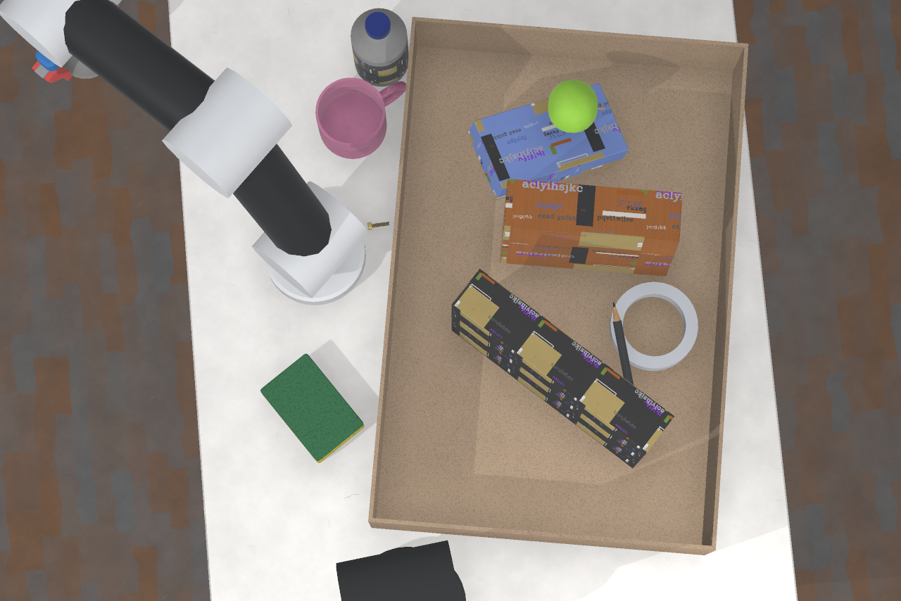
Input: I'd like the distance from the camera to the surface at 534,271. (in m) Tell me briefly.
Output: 2.9 meters from the camera.
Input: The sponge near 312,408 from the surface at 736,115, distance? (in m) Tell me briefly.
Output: About 0.6 meters, straight-line.
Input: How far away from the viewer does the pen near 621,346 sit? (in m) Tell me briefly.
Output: Somewhere near 2.9 meters.
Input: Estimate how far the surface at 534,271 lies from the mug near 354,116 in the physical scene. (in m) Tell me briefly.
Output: ~0.3 meters
